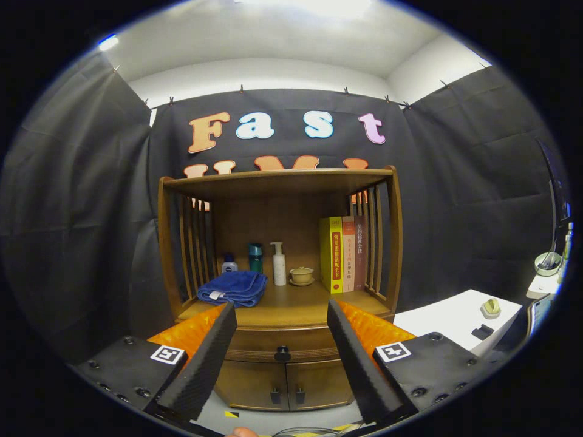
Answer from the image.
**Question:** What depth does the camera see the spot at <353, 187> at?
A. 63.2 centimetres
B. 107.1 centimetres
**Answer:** A.

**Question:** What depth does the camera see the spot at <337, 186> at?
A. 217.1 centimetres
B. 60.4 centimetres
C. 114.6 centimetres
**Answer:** B.

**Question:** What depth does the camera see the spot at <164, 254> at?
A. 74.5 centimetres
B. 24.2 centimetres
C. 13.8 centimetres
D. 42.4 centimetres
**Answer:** D.

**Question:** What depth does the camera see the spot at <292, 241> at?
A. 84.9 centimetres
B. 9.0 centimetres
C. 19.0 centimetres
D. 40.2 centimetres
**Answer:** A.

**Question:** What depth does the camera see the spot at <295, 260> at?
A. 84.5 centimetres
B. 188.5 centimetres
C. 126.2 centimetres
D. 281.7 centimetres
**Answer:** A.

